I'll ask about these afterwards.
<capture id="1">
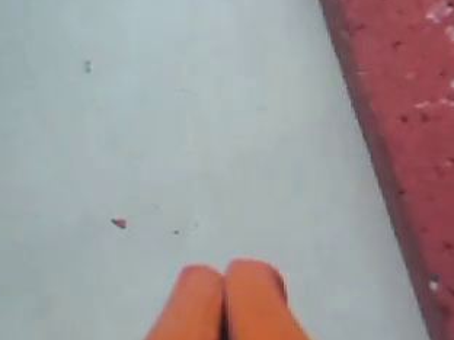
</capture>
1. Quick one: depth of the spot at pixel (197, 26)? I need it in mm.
208
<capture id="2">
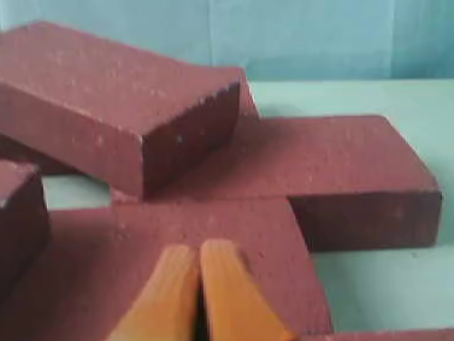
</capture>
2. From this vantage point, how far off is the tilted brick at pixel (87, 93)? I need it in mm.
425
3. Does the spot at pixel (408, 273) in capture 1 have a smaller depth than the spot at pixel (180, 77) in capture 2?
yes
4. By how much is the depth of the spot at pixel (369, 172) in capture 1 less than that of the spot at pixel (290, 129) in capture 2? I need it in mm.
296
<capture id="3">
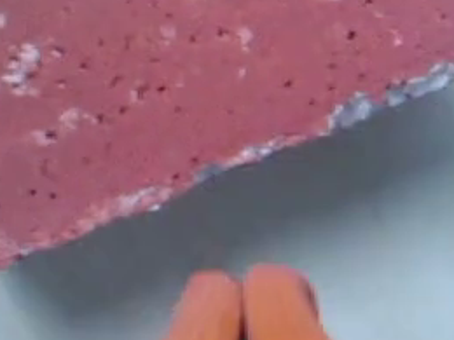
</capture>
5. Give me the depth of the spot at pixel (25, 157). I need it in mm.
154
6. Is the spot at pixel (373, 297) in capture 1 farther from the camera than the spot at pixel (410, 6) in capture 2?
no
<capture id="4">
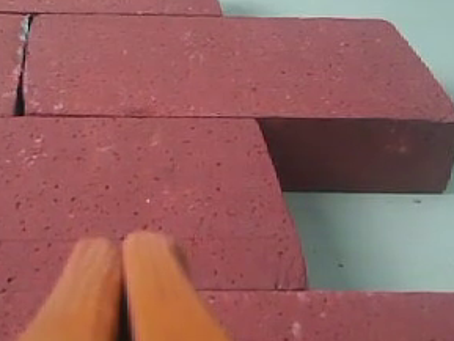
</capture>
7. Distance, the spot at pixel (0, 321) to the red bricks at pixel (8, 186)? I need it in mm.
77
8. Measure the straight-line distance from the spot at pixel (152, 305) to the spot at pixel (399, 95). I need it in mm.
366
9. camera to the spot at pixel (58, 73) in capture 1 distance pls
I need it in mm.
214
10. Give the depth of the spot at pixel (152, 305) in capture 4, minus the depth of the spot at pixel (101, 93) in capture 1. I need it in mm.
-116
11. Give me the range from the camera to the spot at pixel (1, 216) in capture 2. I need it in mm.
315
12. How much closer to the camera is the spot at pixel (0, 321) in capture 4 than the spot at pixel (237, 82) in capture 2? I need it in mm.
175
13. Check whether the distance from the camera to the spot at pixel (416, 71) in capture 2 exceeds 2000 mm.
no
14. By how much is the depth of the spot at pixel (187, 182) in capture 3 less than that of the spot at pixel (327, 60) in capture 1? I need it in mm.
46
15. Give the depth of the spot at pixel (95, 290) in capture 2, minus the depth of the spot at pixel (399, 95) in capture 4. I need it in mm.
-111
